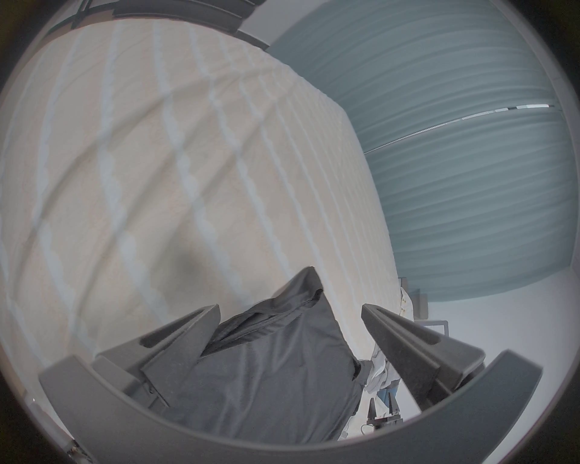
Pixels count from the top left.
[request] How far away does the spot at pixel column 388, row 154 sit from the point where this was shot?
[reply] 107.2 centimetres
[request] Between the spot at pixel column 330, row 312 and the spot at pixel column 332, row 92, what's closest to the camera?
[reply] the spot at pixel column 330, row 312
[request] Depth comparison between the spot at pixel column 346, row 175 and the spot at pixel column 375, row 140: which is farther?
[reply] the spot at pixel column 375, row 140
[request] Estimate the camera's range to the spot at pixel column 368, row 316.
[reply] 8.0 centimetres
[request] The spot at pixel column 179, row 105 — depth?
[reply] 13.1 centimetres
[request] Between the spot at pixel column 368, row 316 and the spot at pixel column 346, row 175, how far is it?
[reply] 51.2 centimetres
